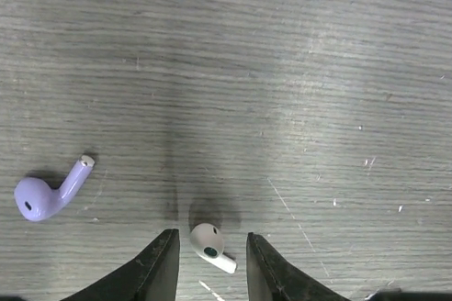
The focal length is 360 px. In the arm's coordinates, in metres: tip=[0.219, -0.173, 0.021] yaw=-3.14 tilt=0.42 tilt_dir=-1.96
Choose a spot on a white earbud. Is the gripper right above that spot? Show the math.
White earbud: pixel (207, 239)
Where the gripper would land: (208, 228)
Offset right in the image ≈ 0.000 m
Offset up in the image ≈ -0.004 m
Image right, in the arm's axes = (cos(yaw), sin(yaw)) = (cos(-3.14), sin(-3.14)) = (-1.000, -0.002)
Image up, in the arm's axes = (-sin(yaw), cos(yaw)) = (0.002, -1.000)
Move = offset right · image right + offset up · image up = 0.000 · (-1.000, -0.002) + (-0.004) · (0.002, -1.000) = (0.000, 0.004) m
New position = tip + move = (0.219, -0.173) + (0.000, 0.004) = (0.219, -0.169) m
Length of the move = √(0.000² + 0.004²) = 0.004 m
Lined up (within 0.02 m)? 0.004 < 0.02, so yes
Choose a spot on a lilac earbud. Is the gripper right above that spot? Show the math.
Lilac earbud: pixel (39, 201)
Where the gripper would land: (208, 228)
Offset right in the image ≈ -0.063 m
Offset up in the image ≈ 0.022 m
Image right, in the arm's axes = (cos(yaw), sin(yaw)) = (cos(-3.14), sin(-3.14)) = (-1.000, -0.002)
Image up, in the arm's axes = (-sin(yaw), cos(yaw)) = (0.002, -1.000)
Move = offset right · image right + offset up · image up = -0.063 · (-1.000, -0.002) + 0.022 · (0.002, -1.000) = (0.063, -0.022) m
New position = tip + move = (0.219, -0.173) + (0.063, -0.022) = (0.282, -0.195) m
Length of the move = √(0.063² + (-0.022)²) = 0.067 m
Lined up (within 0.02 m)? 0.067 ≥ 0.02, so no
